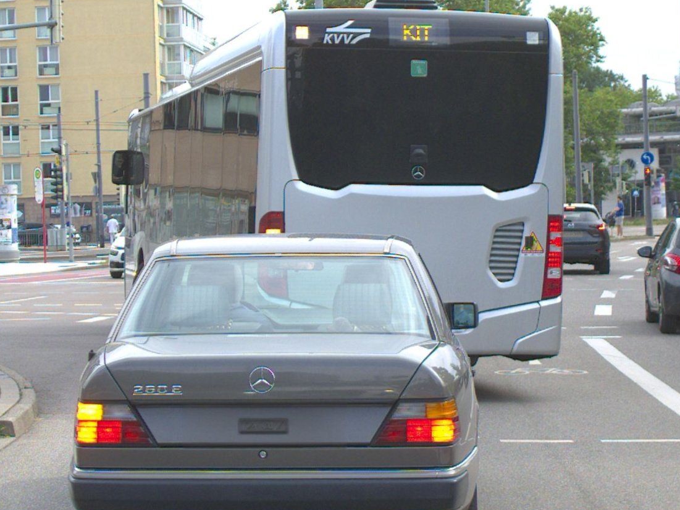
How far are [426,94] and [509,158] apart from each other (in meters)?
0.85

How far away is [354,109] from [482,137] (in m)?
1.04

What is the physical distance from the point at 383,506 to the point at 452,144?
917cm

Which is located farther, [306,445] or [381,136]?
[381,136]

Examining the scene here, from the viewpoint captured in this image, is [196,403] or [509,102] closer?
[196,403]

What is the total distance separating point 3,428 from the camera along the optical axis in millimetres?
14356

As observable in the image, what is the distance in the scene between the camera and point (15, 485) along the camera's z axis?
12228 millimetres

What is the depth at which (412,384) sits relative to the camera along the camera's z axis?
7840mm

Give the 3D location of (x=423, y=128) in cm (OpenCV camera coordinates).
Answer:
(66, -98, 1667)

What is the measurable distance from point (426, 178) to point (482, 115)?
2.17 ft

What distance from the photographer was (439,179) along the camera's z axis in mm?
16755

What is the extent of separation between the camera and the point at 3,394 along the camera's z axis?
674 inches

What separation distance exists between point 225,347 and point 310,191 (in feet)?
27.1

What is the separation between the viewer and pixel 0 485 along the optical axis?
1223 cm

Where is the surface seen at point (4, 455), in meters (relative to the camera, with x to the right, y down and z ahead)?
(-2.16, 1.29, 13.56)

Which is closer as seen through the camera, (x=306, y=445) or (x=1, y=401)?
(x=306, y=445)

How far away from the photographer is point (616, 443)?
1451 cm

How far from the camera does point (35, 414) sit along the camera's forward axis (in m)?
15.3

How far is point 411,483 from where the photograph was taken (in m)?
7.83

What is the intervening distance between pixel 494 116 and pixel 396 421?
921 cm

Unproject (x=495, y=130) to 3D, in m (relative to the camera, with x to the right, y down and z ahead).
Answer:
(1.23, -0.98, 16.85)
